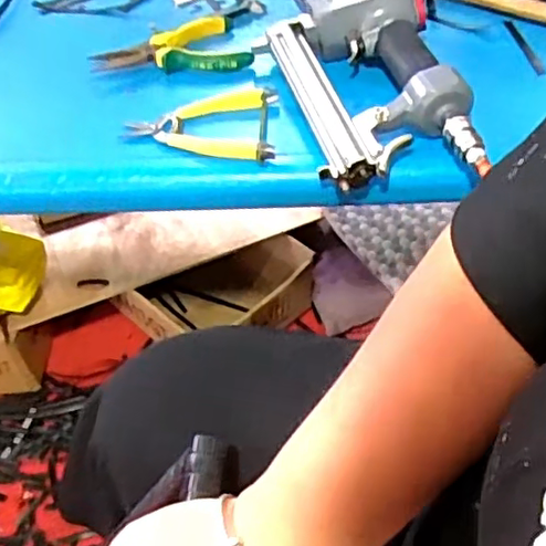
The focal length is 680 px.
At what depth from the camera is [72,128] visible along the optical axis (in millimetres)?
625

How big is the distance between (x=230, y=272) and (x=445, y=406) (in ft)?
2.774

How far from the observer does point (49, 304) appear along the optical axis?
3.170ft

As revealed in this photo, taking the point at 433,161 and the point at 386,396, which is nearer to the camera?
the point at 386,396

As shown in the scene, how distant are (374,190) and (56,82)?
33.1 centimetres

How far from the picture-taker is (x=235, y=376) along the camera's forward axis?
1.410ft

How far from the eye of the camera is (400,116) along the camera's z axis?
56.8 cm

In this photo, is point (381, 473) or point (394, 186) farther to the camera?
point (394, 186)

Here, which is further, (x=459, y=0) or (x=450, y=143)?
(x=459, y=0)

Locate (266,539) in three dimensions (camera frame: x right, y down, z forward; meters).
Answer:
(-0.002, 0.111, 0.279)

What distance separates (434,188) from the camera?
1.876 feet

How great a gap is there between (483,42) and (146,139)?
1.201 ft

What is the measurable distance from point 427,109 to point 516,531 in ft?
1.377

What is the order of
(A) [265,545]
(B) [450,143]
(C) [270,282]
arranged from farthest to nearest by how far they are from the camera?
1. (C) [270,282]
2. (B) [450,143]
3. (A) [265,545]

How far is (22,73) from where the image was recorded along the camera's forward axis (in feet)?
2.270

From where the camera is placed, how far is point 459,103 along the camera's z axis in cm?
56.0

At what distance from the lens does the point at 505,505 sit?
0.217 metres

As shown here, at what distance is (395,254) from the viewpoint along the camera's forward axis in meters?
1.014

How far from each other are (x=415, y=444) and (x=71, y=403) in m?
0.810

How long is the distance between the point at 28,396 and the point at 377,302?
0.540 m

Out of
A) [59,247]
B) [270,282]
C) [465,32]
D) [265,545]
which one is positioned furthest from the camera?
[270,282]

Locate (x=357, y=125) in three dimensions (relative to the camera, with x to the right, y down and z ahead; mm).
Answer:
(71, -121, 563)

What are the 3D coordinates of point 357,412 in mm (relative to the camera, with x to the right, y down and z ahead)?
(37, 61, 290)
